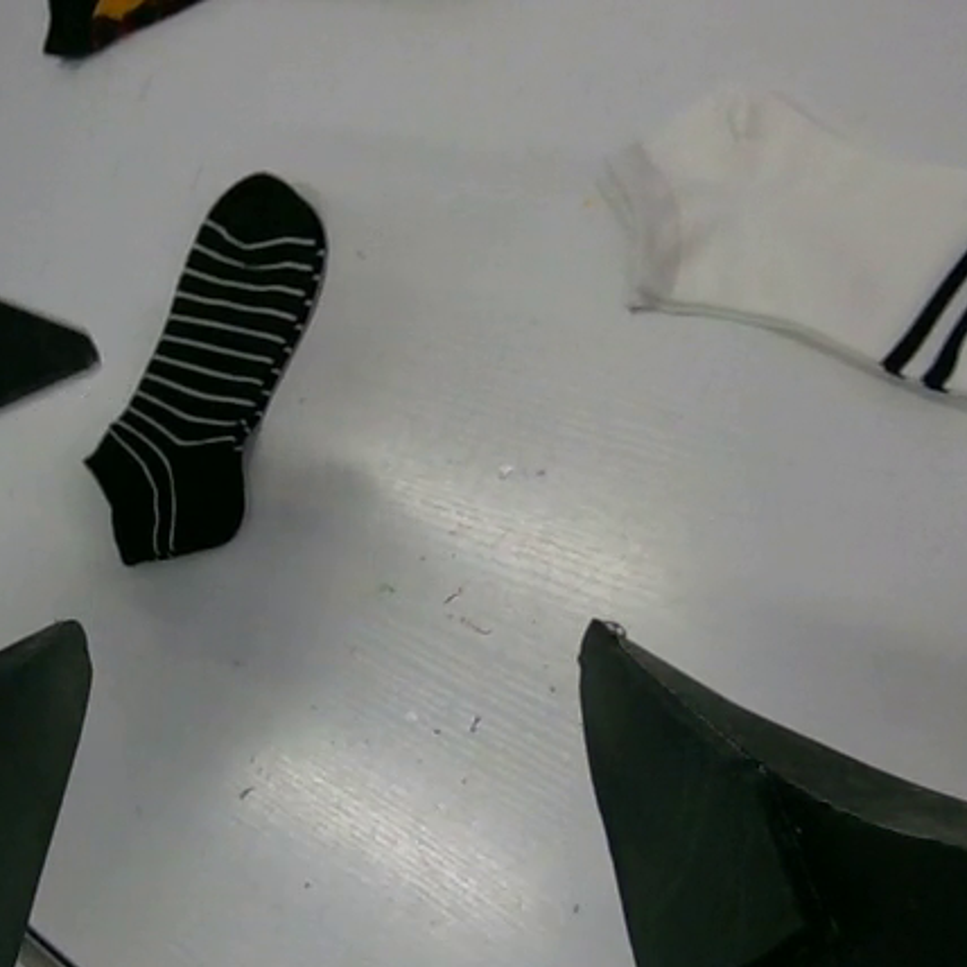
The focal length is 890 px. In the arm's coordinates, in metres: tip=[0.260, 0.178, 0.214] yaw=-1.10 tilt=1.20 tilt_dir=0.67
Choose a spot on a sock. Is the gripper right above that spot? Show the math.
Sock: at (922, 272)
Going straight down, the gripper lands at: (610, 726)
Error right in the image ≈ 0.120 m
Error up in the image ≈ 0.152 m
Image right, in the arm's axes = (cos(yaw), sin(yaw)) = (cos(-1.10), sin(-1.10)) = (0.454, -0.891)
Image up, in the arm's axes = (-sin(yaw), cos(yaw)) = (0.891, 0.454)
Move = error right * image right + error up * image up = 0.120 * (0.454, -0.891) + 0.152 * (0.891, 0.454) = (0.190, -0.038) m
New position = tip + move = (0.260, 0.178) + (0.190, -0.038) = (0.450, 0.140) m
Distance to move = sqrt(0.190^2 + (-0.038)^2) = 0.194 m
Lined up (within 0.02 m)? 0.194 >= 0.02, so no
